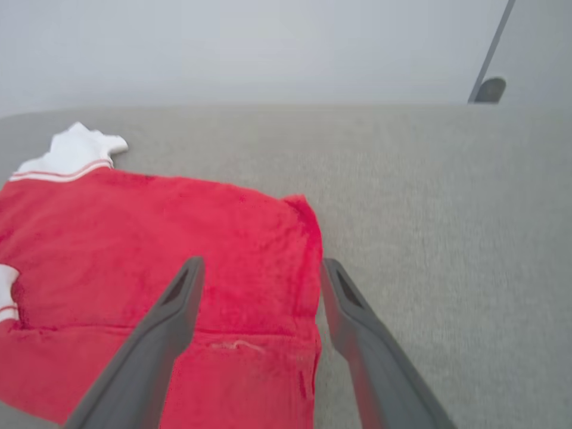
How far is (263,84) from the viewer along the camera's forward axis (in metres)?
0.592

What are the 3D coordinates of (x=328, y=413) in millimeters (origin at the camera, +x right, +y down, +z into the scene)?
(28, 132, 187)

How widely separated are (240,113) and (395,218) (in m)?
0.256

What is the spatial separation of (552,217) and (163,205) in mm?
353

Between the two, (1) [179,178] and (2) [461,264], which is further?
(1) [179,178]

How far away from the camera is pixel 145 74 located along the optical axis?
1.986 feet

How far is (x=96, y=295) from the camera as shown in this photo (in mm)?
247

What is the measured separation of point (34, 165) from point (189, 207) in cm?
25.8

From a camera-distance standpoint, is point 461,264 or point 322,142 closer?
point 461,264

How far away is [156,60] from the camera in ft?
1.899

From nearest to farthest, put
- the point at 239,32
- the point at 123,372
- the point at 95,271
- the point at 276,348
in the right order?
1. the point at 123,372
2. the point at 276,348
3. the point at 95,271
4. the point at 239,32

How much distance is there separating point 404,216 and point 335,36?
0.386m

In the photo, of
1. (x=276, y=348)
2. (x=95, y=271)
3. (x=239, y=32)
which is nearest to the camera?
(x=276, y=348)

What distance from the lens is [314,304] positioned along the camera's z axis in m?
0.220

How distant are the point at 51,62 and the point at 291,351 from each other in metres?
0.786

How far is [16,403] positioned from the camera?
0.206 meters

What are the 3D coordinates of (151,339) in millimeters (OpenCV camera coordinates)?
(-33, 31, 68)

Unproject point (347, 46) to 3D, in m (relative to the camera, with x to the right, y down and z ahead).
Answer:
(0.102, -0.283, 0.524)

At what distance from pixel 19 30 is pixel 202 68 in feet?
1.286

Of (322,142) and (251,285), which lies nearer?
(251,285)

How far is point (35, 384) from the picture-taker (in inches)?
8.29

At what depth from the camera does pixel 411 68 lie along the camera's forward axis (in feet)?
1.766

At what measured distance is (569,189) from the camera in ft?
0.927
